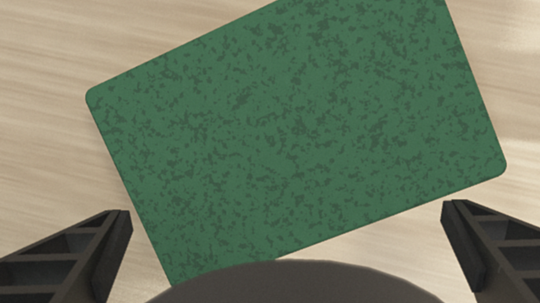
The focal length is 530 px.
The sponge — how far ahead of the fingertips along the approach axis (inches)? about 1 inch
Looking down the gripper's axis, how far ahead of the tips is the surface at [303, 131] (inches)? about 1 inch
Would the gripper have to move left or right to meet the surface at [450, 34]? right
